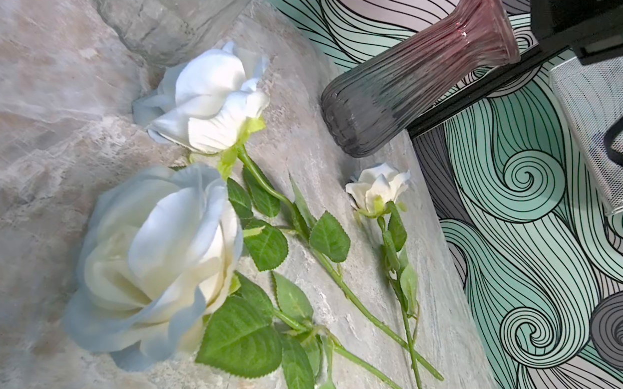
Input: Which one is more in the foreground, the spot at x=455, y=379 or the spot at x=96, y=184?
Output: Going with the spot at x=96, y=184.
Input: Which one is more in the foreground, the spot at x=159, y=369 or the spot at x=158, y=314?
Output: Going with the spot at x=158, y=314.
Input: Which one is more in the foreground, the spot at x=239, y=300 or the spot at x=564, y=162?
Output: Going with the spot at x=239, y=300.
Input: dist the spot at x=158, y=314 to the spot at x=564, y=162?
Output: Somewhere around 77.6 centimeters.
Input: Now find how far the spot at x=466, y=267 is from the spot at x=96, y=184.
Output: Approximately 72.8 centimeters.
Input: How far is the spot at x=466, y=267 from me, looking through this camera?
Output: About 72.2 centimeters.
